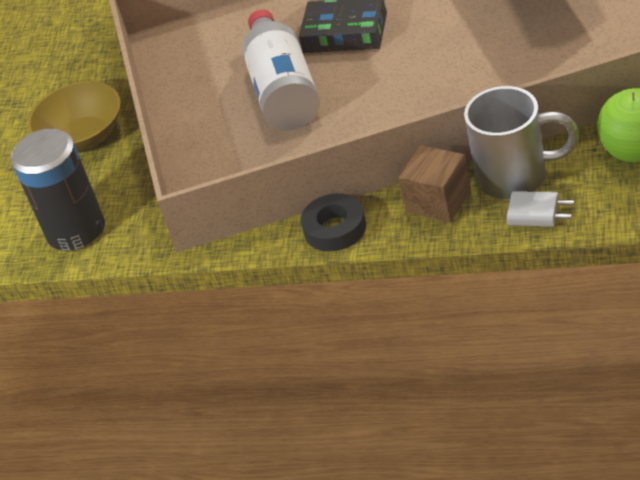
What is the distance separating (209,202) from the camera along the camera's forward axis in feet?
5.318

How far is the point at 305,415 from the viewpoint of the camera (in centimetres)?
252.2

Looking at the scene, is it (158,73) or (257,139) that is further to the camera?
(158,73)

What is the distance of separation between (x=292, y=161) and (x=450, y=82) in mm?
244

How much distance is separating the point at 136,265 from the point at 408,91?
36.0 cm

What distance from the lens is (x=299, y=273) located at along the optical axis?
5.307ft

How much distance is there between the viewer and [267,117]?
173.2 centimetres

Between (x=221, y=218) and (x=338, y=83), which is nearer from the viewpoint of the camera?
(x=221, y=218)

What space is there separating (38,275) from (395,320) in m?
1.045

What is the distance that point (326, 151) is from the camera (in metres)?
1.612

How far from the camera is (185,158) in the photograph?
1.754m

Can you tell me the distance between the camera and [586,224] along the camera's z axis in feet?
5.148

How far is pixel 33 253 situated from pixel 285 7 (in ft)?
1.472

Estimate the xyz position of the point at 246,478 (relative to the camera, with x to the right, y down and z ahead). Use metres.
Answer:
(-0.113, 0.367, 2.458)

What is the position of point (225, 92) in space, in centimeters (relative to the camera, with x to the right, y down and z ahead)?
(-10.8, -16.8, 182.1)

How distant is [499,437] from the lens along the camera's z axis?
241.8 cm

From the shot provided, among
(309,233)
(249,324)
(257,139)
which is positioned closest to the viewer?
(309,233)
